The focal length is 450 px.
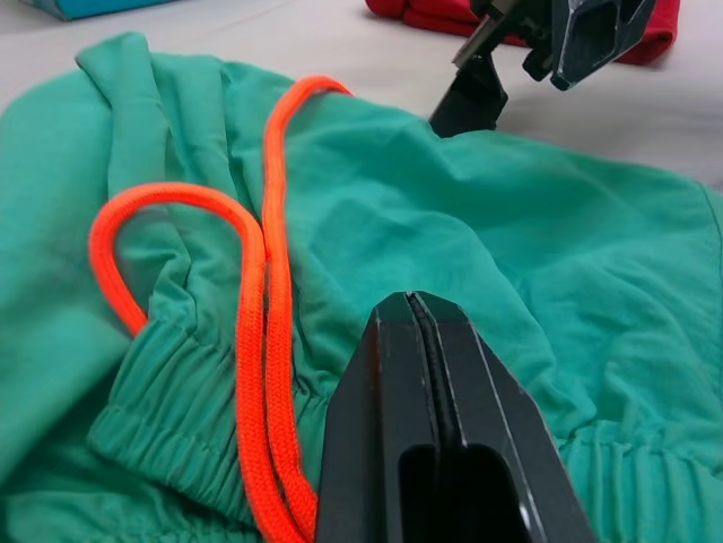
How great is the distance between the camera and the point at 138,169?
4.79 inches

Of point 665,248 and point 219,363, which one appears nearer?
point 219,363

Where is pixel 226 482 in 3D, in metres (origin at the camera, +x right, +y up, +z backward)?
(-0.023, -0.036, -0.076)

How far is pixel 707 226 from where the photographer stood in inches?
5.10

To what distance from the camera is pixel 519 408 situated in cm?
6.3

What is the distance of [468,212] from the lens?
0.143m

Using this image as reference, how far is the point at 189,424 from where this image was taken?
0.080 metres

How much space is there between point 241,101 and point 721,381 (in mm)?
159

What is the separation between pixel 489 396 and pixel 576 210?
0.324ft

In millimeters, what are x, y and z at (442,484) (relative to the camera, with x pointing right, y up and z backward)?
(11, -29, -60)

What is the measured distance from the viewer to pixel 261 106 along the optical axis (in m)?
0.157

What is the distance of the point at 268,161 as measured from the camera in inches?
5.20

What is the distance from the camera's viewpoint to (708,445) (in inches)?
3.12

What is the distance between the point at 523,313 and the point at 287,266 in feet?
0.184

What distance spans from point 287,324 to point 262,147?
74 mm

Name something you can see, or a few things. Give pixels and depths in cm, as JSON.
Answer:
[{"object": "gathered waistband", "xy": [171, 430], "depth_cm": 7.8}]

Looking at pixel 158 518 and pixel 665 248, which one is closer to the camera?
pixel 158 518

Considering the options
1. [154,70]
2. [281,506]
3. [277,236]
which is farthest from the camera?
[154,70]
